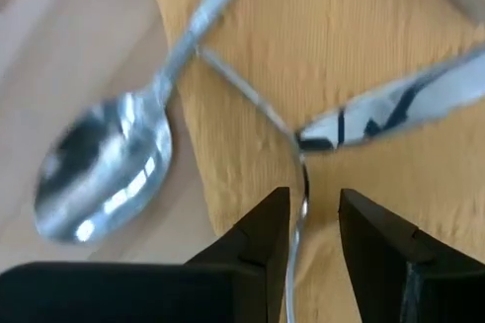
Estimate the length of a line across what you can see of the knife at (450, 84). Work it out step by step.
Real size ≈ 2.0 cm
Opposite edges: (441, 63), (460, 107)
Apparent size = √((460 − 441)² + (107 − 63)²) = 48 px
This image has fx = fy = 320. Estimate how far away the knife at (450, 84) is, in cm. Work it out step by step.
Distance = focal length × real size / apparent size = 320 × 2.0 / 48 = 13.3 cm
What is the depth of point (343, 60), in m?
0.13
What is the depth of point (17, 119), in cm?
12.6
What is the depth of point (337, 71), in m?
0.13
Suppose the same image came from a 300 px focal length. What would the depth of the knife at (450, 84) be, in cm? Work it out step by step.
Distance = focal length × real size / apparent size = 300 × 2.0 / 48 = 12.5 cm
